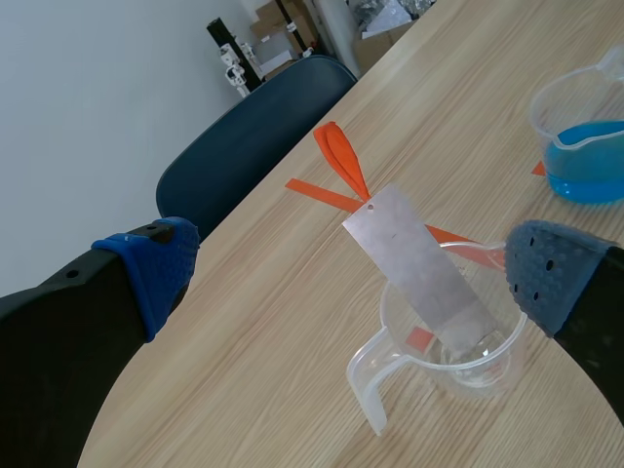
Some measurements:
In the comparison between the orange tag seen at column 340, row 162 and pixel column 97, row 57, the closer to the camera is the orange tag seen at column 340, row 162.
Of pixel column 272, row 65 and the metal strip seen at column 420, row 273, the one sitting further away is pixel column 272, row 65.
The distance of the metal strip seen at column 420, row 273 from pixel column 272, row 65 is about 2.25 m.
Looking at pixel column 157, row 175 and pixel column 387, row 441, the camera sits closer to pixel column 387, row 441.
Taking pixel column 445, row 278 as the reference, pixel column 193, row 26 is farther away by 1.46 m.
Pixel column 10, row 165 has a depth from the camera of 0.93 m.
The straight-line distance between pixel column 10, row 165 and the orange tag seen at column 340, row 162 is 1.03 m.
